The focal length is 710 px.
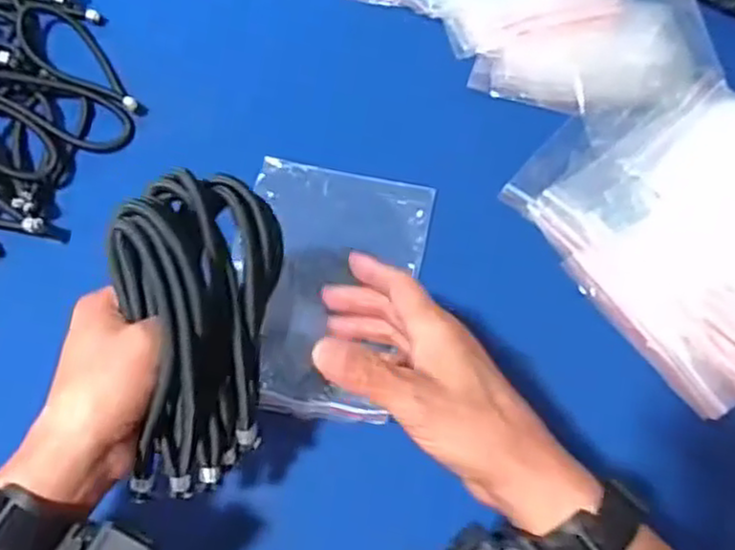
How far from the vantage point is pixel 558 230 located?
621 millimetres

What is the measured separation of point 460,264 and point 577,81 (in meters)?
0.23

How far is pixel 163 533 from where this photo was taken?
0.47 meters

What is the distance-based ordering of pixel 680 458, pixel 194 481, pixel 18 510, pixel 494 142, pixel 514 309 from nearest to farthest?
pixel 18 510
pixel 194 481
pixel 680 458
pixel 514 309
pixel 494 142

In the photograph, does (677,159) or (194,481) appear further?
(677,159)

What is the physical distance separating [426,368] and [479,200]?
308 mm

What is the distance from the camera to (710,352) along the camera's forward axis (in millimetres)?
569

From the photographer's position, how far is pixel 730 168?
0.66m

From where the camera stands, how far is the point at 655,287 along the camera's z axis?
58.5cm

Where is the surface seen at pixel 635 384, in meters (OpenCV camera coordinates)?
(0.209, 0.085, 0.575)

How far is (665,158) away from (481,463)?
430mm

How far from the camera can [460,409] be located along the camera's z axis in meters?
0.35

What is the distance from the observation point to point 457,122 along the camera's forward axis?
69.4 centimetres

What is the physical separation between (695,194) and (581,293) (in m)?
0.15

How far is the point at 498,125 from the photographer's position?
0.69 m

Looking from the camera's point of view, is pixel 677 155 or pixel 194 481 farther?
pixel 677 155

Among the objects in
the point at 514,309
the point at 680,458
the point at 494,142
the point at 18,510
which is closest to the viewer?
the point at 18,510

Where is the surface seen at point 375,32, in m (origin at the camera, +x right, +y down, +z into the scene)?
(0.008, -0.259, 0.753)

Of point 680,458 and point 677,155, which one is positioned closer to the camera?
point 680,458

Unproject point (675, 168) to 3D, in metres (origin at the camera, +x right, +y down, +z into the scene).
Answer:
(0.278, -0.097, 0.663)

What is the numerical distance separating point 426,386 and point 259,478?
0.680 ft

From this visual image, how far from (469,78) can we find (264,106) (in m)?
0.21

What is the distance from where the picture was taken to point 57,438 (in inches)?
13.94
